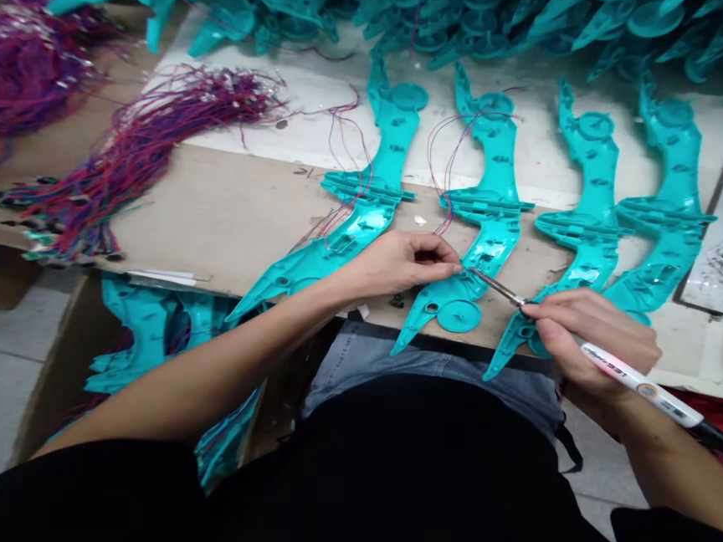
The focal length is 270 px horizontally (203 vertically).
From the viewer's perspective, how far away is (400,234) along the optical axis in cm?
22.7

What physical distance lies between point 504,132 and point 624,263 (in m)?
0.234

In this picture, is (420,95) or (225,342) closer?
(225,342)

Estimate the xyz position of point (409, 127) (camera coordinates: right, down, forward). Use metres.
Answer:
(0.056, -0.219, 0.305)

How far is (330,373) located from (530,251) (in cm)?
34.6

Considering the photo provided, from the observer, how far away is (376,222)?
29.8 cm

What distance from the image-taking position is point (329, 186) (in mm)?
310

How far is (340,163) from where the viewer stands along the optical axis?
31.2 centimetres

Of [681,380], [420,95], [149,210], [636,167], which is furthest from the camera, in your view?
[149,210]

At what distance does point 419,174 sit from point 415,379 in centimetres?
99.0

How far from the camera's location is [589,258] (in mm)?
231

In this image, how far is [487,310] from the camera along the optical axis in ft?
0.845

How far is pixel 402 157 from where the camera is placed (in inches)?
11.87

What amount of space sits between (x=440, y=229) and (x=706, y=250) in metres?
0.276

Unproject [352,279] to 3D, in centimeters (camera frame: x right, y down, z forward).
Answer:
(-0.5, 0.9, 22.1)

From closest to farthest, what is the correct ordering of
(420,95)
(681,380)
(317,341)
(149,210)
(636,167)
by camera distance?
(681,380), (636,167), (420,95), (149,210), (317,341)

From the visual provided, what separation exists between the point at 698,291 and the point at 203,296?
668 mm

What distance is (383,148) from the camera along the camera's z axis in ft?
1.013

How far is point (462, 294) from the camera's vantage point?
0.262 meters

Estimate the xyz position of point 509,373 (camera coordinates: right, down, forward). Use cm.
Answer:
(20.5, 19.2, 34.2)

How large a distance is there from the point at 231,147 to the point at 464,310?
1.219 feet

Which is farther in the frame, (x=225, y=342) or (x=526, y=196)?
(x=526, y=196)

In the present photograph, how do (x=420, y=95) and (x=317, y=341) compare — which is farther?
(x=317, y=341)
